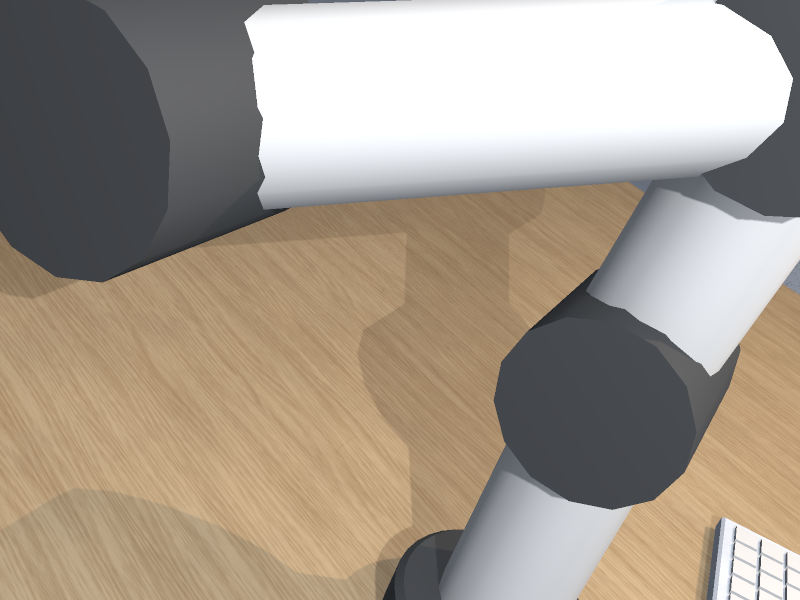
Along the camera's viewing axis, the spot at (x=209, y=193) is 0.283 meters out.
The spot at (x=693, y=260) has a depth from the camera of 0.381 meters.
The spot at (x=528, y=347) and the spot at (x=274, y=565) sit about 0.222 meters from each other.
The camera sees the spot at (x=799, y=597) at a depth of 0.642 meters.
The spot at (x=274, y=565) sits 0.542 meters from the camera.
